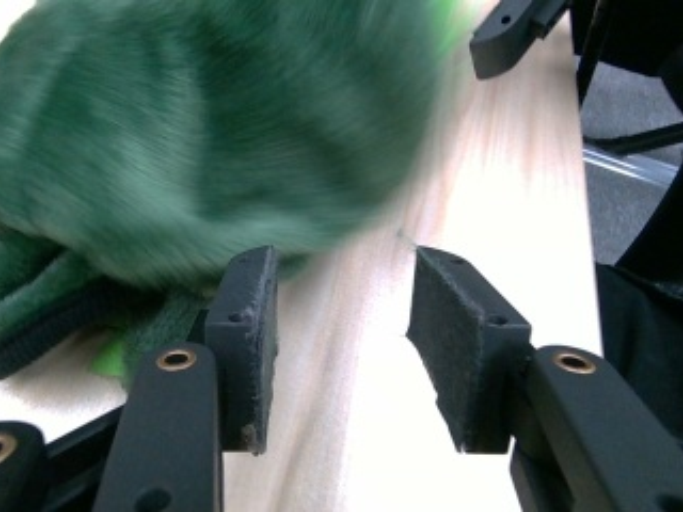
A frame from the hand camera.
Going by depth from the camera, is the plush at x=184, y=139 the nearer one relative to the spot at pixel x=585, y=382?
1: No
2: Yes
1: No
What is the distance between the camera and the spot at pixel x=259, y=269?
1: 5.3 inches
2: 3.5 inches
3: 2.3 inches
2: 3.5 inches
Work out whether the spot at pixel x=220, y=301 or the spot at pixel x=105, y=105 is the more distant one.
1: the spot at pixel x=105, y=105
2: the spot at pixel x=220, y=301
1: the spot at pixel x=105, y=105
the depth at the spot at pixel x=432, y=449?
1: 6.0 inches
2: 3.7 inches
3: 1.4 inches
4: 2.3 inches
1: 6.0 inches
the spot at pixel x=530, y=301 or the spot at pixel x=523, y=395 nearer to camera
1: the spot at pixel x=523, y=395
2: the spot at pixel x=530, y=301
1: the spot at pixel x=523, y=395
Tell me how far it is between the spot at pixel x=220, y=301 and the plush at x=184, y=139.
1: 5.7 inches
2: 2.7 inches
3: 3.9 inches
2: 2.7 inches
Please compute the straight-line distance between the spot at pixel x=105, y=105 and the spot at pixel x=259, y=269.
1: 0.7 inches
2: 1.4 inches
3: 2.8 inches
3: 2.8 inches
